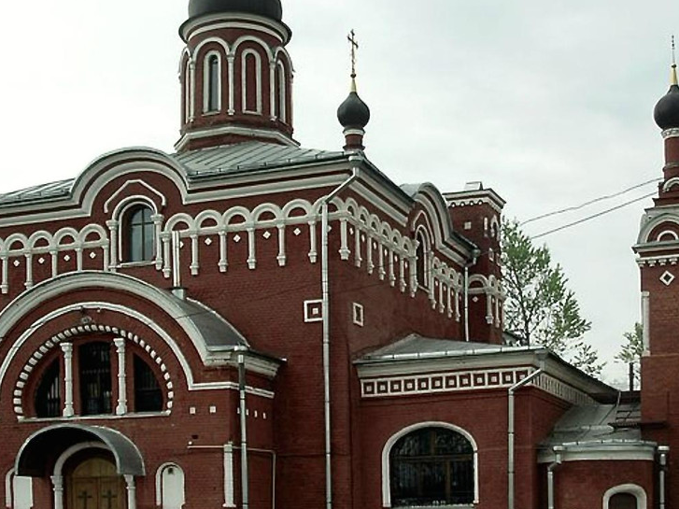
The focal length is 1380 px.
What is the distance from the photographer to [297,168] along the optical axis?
83.5 ft

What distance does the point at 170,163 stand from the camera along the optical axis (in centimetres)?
2644

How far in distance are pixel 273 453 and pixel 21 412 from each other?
4681 millimetres

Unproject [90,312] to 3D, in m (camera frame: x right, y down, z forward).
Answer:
(-4.48, 1.04, 24.94)

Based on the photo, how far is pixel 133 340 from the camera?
81.1ft

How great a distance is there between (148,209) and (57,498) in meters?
5.76

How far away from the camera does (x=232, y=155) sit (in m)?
28.2

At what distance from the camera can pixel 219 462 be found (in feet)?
78.0

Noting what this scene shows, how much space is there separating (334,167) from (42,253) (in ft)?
21.1

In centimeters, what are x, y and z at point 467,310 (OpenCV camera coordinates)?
(301, 132, 3248)

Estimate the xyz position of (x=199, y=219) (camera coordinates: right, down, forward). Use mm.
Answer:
(-2666, -659, 26341)

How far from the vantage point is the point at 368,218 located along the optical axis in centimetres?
2681

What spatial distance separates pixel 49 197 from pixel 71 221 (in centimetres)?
64

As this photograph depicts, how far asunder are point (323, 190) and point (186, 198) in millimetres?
2793

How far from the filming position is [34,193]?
28.1m

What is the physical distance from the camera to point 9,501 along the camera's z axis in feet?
83.2

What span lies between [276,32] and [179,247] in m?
6.68

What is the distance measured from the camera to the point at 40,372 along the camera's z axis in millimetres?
25609
